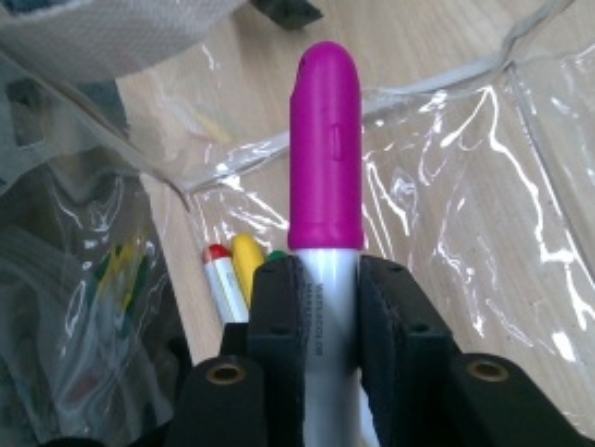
Camera-to-magenta cap range?
Options: 118mm | 58mm | 29mm | 14mm
Answer: 118mm
open gripper how much for the magenta cap?
Options: 29mm | 18mm | 49mm | 80mm
Answer: 18mm
